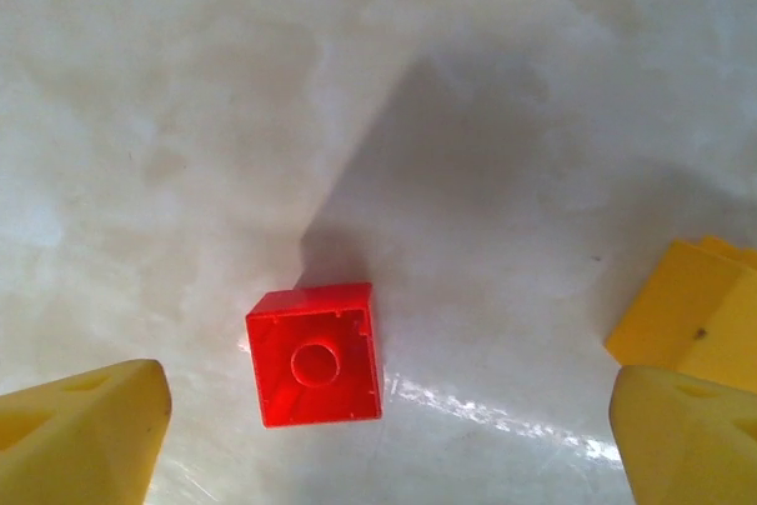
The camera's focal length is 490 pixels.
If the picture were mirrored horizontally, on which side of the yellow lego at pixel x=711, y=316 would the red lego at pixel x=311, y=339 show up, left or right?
Right.
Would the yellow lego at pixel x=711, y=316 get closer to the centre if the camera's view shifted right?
Yes.
